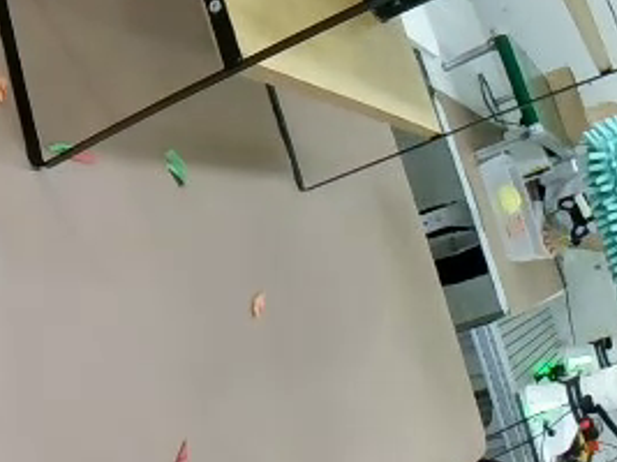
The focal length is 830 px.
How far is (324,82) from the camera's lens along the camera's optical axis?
1.853 ft

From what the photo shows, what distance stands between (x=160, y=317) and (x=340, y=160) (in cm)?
52.7

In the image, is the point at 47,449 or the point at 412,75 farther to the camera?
the point at 412,75

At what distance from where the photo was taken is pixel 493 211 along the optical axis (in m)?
2.93

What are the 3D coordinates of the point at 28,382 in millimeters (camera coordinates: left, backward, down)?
(163, -460, 87)

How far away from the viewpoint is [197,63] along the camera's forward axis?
0.81m

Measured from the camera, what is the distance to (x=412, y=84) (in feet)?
2.59

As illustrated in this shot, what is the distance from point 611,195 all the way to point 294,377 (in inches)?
16.12

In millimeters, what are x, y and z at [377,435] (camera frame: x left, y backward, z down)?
(-77, -897, 225)

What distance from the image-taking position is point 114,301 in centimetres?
56.1

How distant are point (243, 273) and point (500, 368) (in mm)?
2124

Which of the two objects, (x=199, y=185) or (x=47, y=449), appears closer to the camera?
(x=47, y=449)

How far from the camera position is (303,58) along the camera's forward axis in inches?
21.35

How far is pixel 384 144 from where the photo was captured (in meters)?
1.30

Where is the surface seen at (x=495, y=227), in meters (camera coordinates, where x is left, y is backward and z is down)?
(-0.658, -2.879, -0.017)

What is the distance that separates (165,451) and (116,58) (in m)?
0.33

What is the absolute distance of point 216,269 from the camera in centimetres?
70.6

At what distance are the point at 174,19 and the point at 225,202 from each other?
0.633 ft

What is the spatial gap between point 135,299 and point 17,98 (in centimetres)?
16.4

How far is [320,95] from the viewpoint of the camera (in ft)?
1.86
